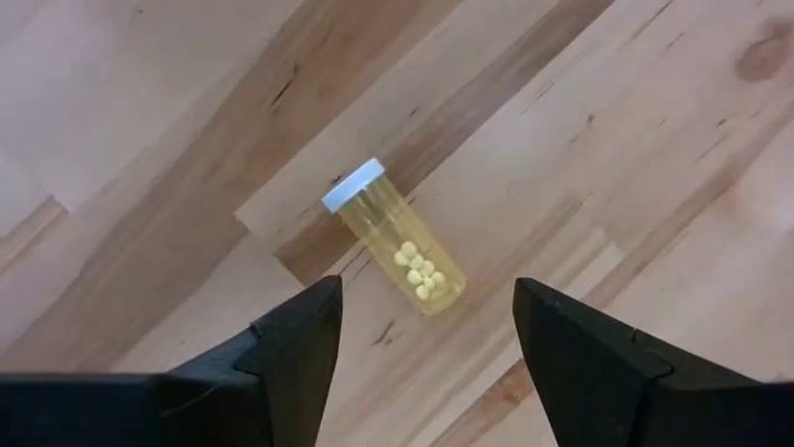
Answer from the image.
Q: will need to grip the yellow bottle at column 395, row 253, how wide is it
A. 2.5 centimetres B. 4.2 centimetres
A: A
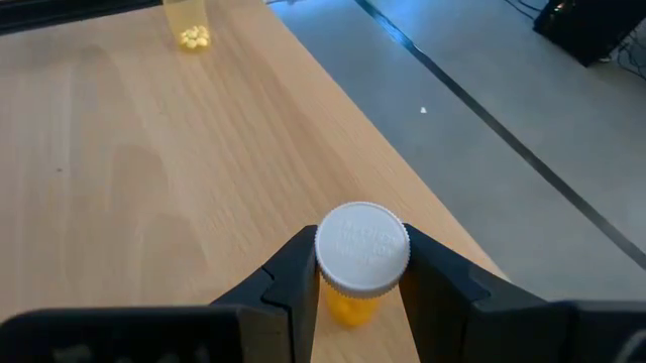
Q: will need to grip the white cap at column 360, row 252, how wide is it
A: 2.6 centimetres.
